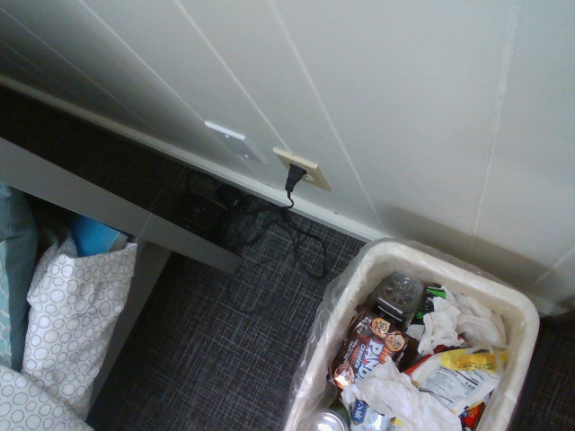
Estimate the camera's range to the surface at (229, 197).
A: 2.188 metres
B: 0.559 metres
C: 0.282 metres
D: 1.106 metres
D
